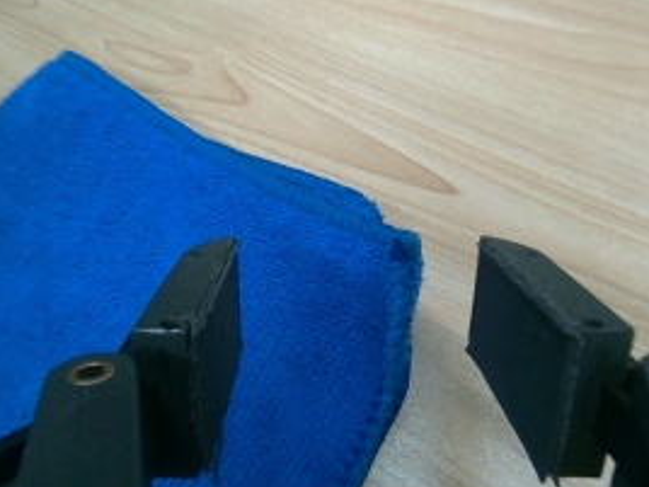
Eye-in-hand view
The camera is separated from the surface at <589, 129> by 15.9 cm.
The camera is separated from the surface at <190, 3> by 19.4 cm.
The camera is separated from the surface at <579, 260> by 13.9 cm.
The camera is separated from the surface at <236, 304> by 9.0 cm.
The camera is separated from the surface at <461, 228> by 14.5 cm.
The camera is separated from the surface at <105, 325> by 11.3 cm.
